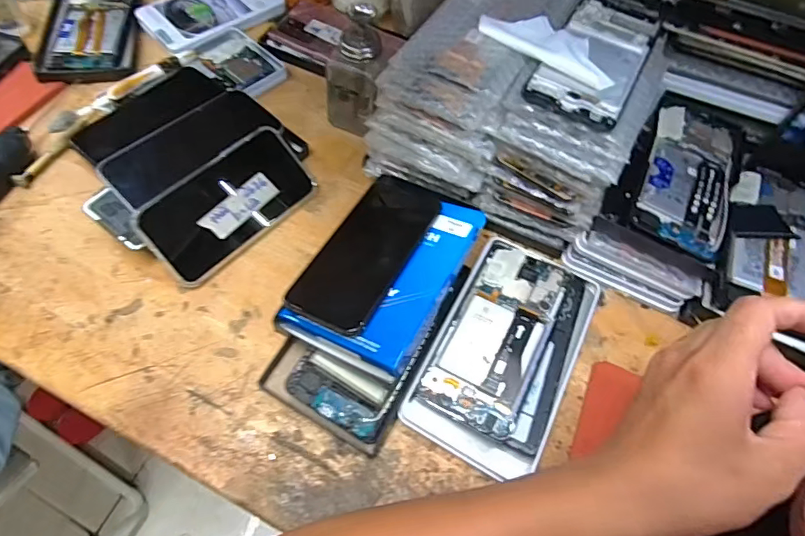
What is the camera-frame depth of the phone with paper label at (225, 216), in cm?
43.8
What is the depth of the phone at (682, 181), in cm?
43.9
